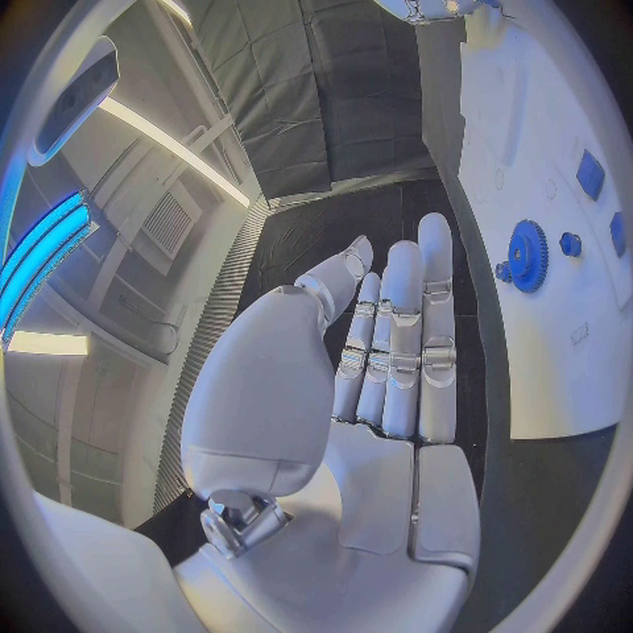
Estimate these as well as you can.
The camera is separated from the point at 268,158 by 1.03 metres.
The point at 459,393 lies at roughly 0.52 metres from the camera.
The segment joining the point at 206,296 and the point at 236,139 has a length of 2.18 metres.
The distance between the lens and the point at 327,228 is 1.05 metres.
